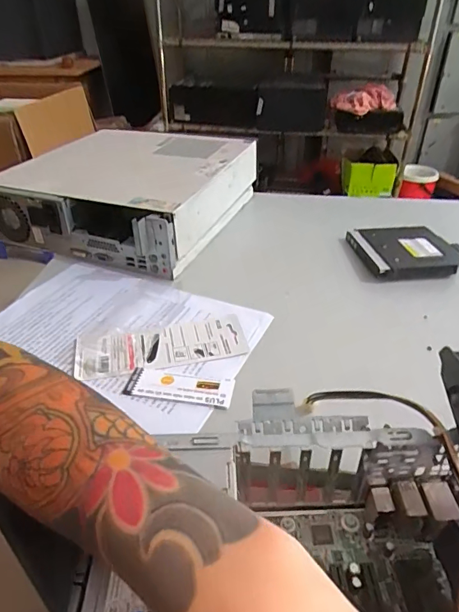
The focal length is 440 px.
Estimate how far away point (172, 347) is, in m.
0.476
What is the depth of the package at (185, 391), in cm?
43.0
